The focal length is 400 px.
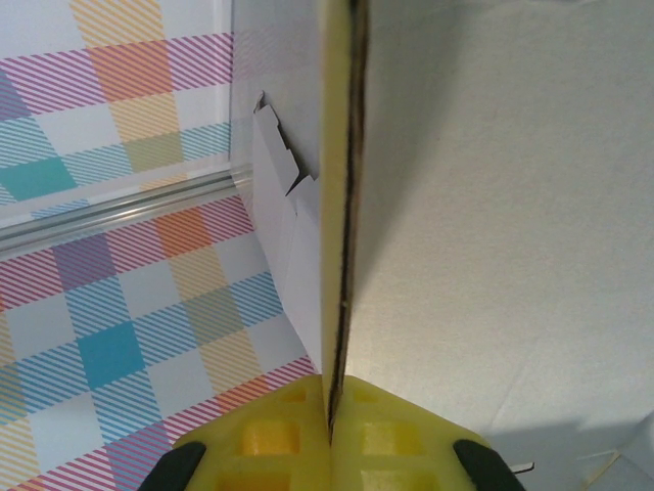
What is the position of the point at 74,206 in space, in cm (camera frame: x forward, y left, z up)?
(69.7, 43.4, 7.1)

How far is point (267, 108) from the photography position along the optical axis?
1.477 ft

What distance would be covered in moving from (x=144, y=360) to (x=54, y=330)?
0.15m

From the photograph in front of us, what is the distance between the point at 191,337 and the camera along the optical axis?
0.70 meters

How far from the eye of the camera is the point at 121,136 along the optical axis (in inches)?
23.53

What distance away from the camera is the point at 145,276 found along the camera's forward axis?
2.363 ft

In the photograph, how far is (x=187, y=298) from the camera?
0.72 metres

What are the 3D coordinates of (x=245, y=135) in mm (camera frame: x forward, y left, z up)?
(581, 111, 161)

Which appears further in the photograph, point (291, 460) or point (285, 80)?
point (285, 80)

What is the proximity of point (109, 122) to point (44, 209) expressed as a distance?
0.23 meters

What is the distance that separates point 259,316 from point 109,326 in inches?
9.91

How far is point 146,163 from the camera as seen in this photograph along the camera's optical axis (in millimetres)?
676

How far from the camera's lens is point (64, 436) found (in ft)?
1.99

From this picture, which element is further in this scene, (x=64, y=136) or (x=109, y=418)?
(x=109, y=418)

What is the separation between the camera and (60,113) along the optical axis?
0.52m

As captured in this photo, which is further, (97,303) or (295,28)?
(97,303)

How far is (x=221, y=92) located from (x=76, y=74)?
0.19 m
